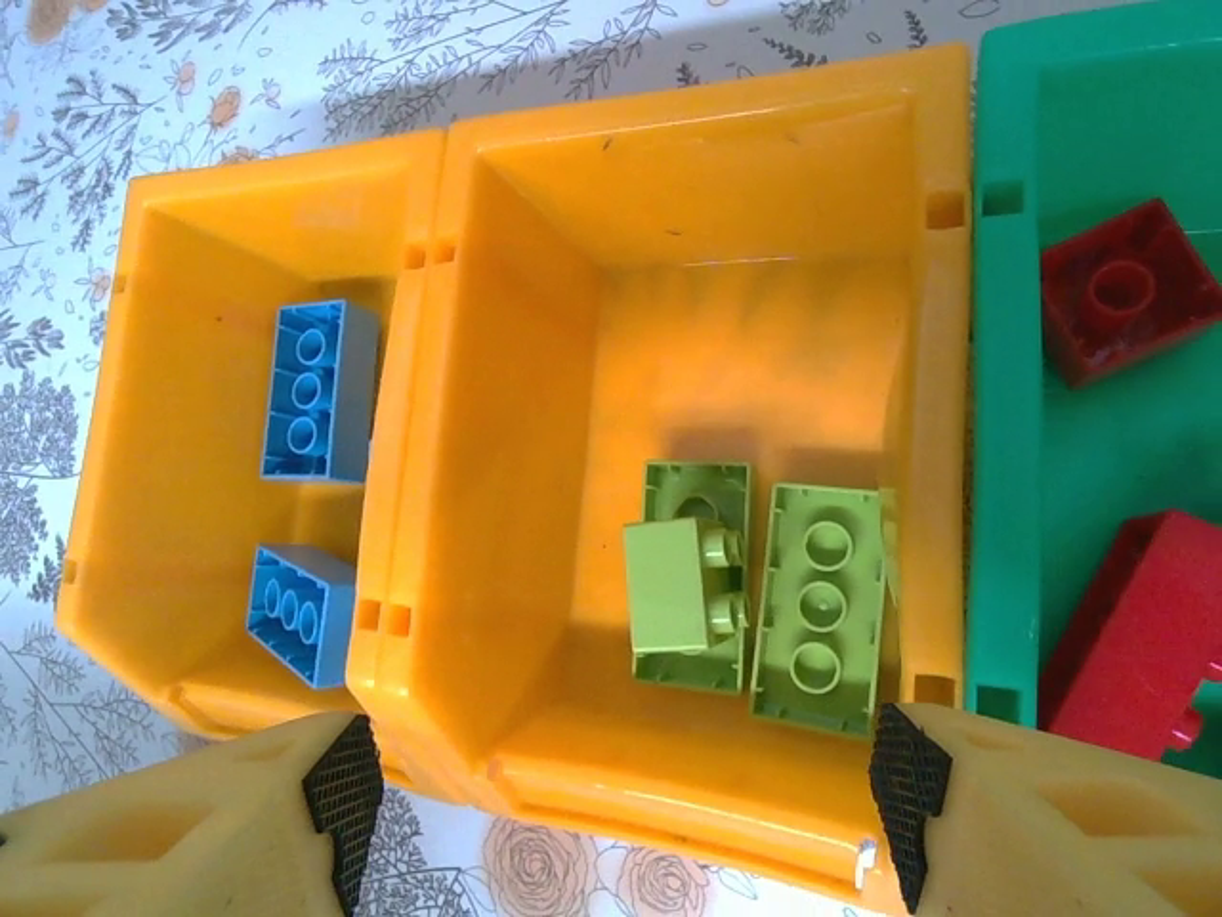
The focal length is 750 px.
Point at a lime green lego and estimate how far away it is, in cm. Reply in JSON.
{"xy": [825, 583], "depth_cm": 19.6}
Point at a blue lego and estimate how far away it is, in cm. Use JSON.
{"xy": [325, 363], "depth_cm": 26.6}
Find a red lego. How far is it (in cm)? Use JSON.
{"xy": [1127, 287], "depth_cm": 17.3}
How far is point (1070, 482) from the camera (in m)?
0.19
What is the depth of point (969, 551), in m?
0.13
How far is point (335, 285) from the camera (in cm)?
28.5
